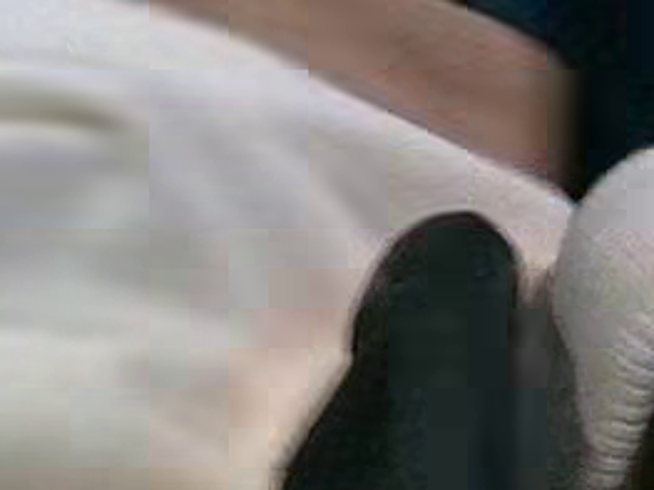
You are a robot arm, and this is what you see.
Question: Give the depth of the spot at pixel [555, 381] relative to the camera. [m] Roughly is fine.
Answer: The distance from the camera to the spot at pixel [555, 381] is 0.08m.

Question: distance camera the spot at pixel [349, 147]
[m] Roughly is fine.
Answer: The distance between the lens and the spot at pixel [349, 147] is 0.12m.

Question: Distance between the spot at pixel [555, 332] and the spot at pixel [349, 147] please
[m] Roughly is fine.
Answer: A straight line from the spot at pixel [555, 332] to the spot at pixel [349, 147] would be 0.04m long.

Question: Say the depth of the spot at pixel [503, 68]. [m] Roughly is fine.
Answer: In camera coordinates, the spot at pixel [503, 68] has a depth of 0.16m.

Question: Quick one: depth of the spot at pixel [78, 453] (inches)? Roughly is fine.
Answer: The spot at pixel [78, 453] sits 4in from the camera.

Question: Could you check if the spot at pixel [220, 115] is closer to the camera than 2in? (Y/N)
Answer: N.

